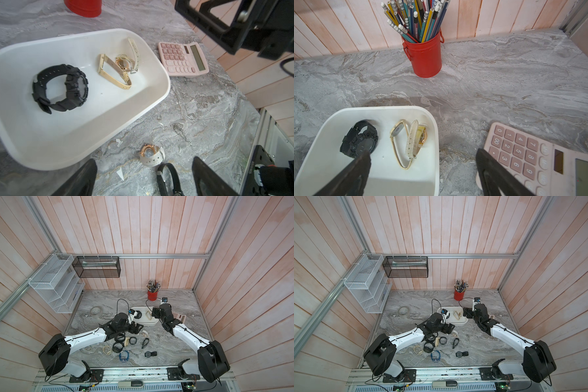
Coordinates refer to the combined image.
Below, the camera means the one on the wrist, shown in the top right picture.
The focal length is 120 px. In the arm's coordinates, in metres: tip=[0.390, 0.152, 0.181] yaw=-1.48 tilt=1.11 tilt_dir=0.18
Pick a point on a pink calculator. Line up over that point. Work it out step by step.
Pink calculator: pixel (536, 158)
Going straight down, the gripper lands at: (437, 168)
Gap right in the image ≈ 0.162 m
Gap up in the image ≈ 0.014 m
Image right, in the arm's axes = (cos(yaw), sin(yaw)) = (cos(-1.48), sin(-1.48)) = (0.091, -0.996)
Image up, in the arm's axes = (-sin(yaw), cos(yaw)) = (0.996, 0.091)
Move = gap right * image right + gap up * image up = 0.162 * (0.091, -0.996) + 0.014 * (0.996, 0.091) = (0.029, -0.160) m
Goal = tip + move = (0.390, 0.152) + (0.029, -0.160) = (0.419, -0.008) m
Distance to move = sqrt(0.029^2 + (-0.160)^2) = 0.163 m
Lined up before moving (within 0.02 m)? 0.163 >= 0.02, so no
